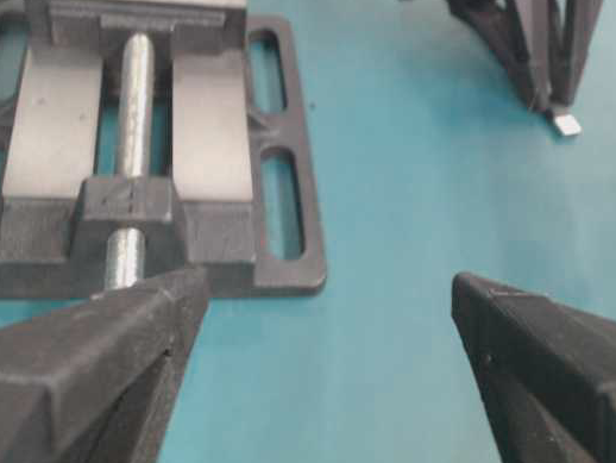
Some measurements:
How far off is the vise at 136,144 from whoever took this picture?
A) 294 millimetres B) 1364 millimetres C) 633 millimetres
A
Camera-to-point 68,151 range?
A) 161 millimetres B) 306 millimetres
B
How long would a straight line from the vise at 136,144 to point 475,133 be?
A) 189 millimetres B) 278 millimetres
A
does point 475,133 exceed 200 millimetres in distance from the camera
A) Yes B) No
A
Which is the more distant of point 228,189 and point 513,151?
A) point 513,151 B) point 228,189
A
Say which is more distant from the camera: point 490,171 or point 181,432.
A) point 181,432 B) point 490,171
B
